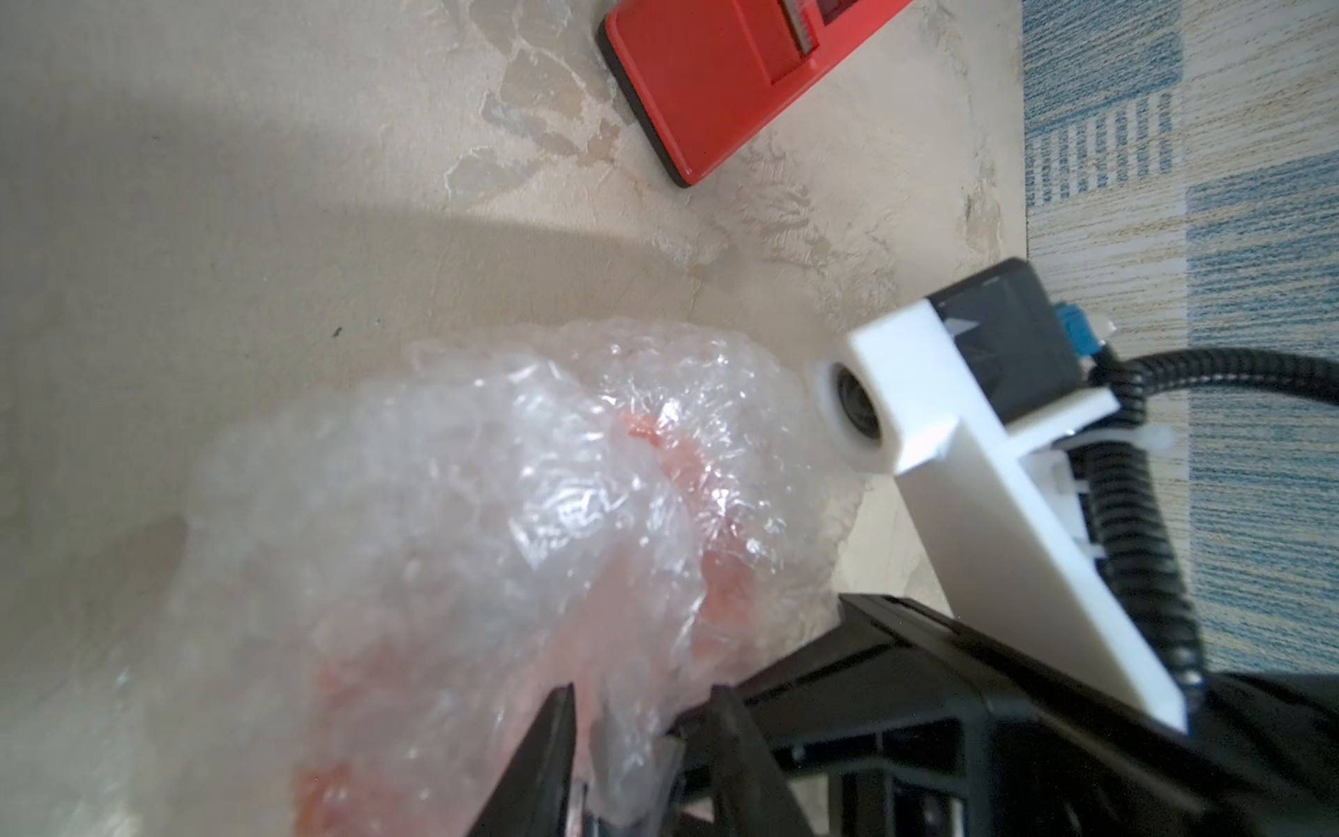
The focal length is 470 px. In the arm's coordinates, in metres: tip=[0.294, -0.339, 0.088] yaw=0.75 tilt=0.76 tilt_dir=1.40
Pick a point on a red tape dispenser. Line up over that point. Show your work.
Red tape dispenser: pixel (723, 78)
Spot straight below the gripper: (518, 568)
Error right in the picture: about 0.060 m
Error up in the picture: about 0.149 m
Picture right, in the arm's axes = (cos(yaw), sin(yaw)) = (cos(0.75), sin(0.75)) = (0.732, 0.682)
Picture up, in the arm's axes = (-sin(yaw), cos(yaw)) = (-0.682, 0.732)
Move = error right * picture right + error up * picture up = 0.060 * (0.732, 0.682) + 0.149 * (-0.682, 0.732) = (-0.058, 0.150) m
Goal = tip + move = (0.294, -0.339) + (-0.058, 0.150) = (0.236, -0.189) m
Length of the move = sqrt((-0.058)^2 + 0.150^2) = 0.161 m
Already lined up (within 0.02 m)? 0.161 >= 0.02, so no
